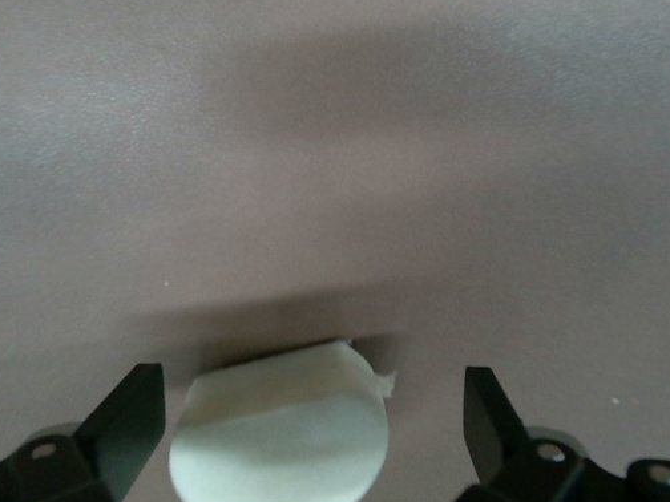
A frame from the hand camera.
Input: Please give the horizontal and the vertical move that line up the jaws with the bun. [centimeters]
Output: Go 0.7 cm left and 0.3 cm down.
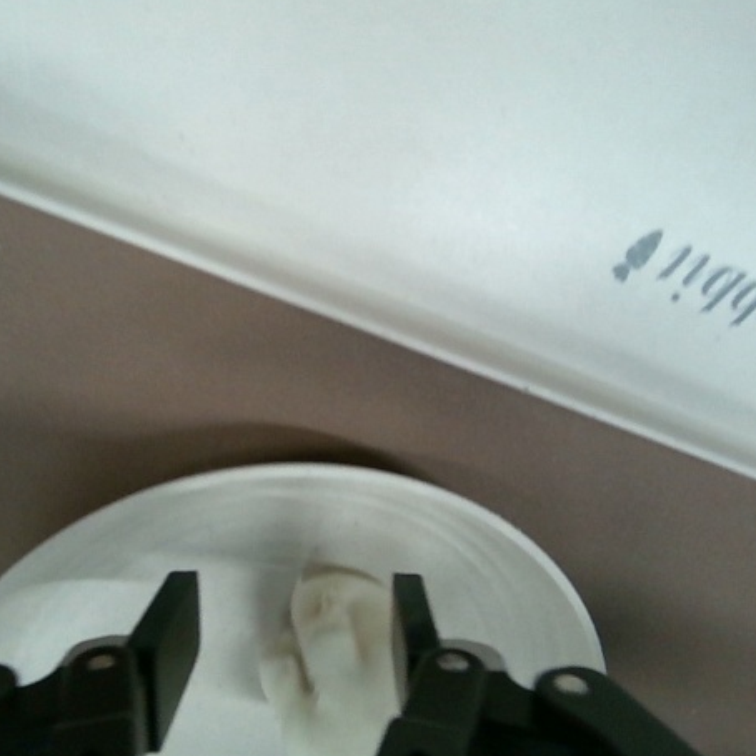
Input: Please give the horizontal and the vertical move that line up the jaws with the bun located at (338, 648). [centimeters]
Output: Go 1.2 cm right and 0.4 cm down.
